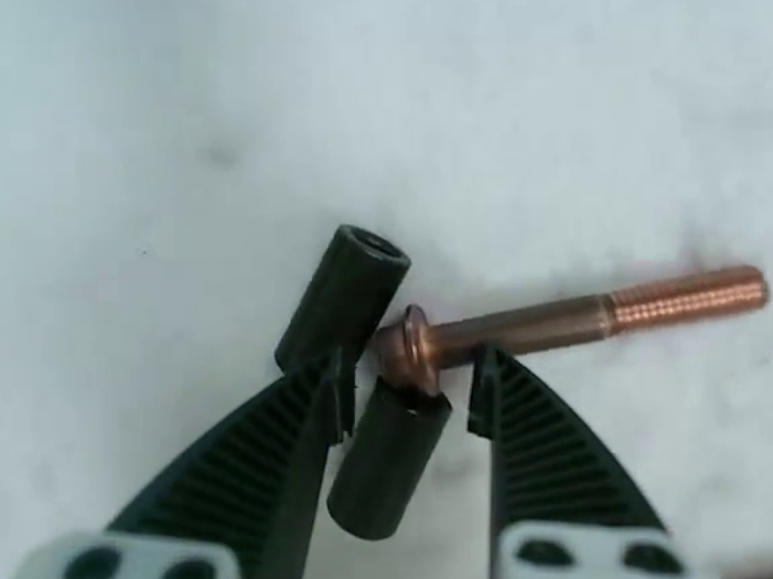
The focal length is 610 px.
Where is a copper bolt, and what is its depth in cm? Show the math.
Location: (572, 319)
Endpoints: (379, 363), (752, 267)
Span in pixels = sqrt((752 - 379)^2 + (363 - 267)^2) = 385 px
Real span: about 7.9 cm
Distance from the camera = focal length * real span / span in pixels = 610 * 7.9 / 385 = 12.5 cm
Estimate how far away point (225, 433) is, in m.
0.10
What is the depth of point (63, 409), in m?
0.18
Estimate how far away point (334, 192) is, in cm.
14.7
